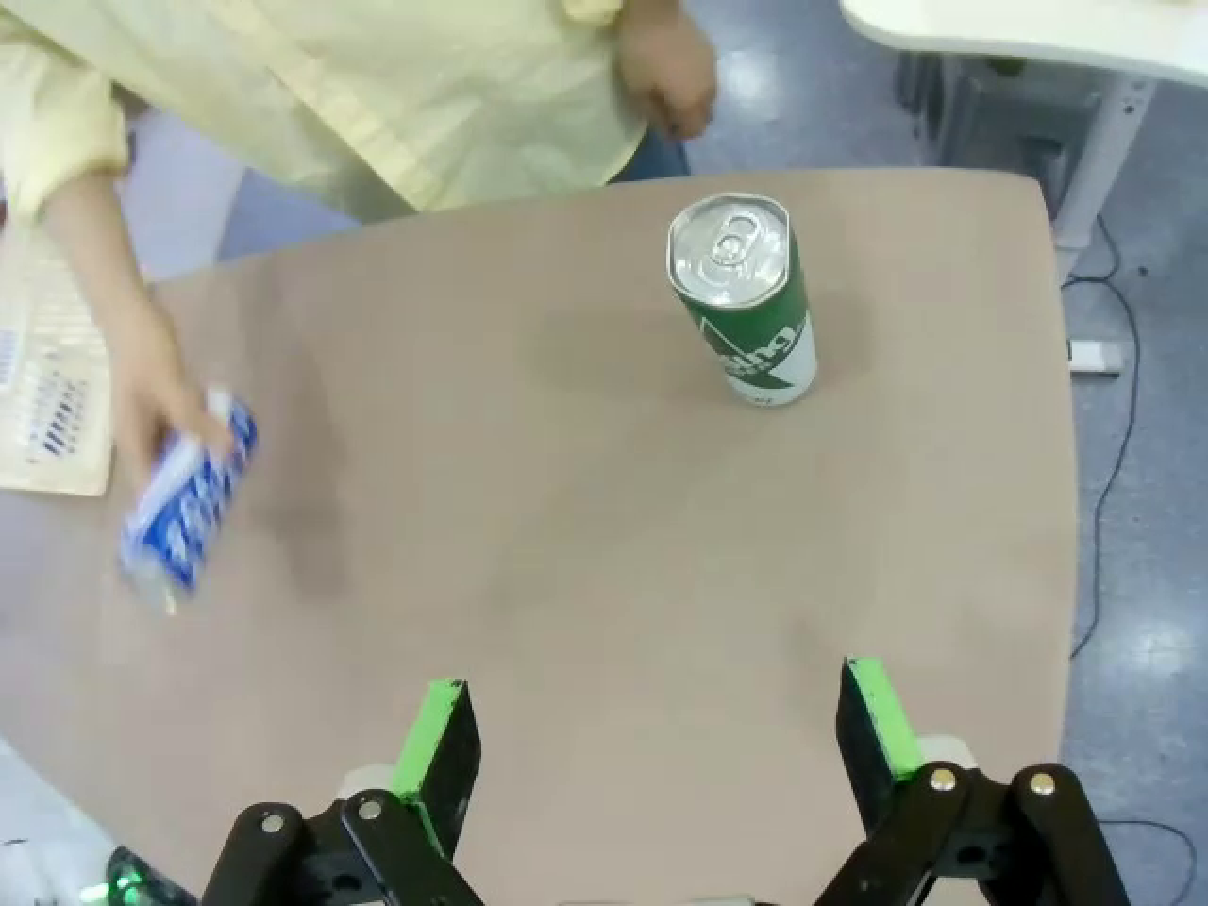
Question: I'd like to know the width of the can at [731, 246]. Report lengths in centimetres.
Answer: About 4.8 centimetres across.

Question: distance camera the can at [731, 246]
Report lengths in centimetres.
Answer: About 25.6 centimetres.

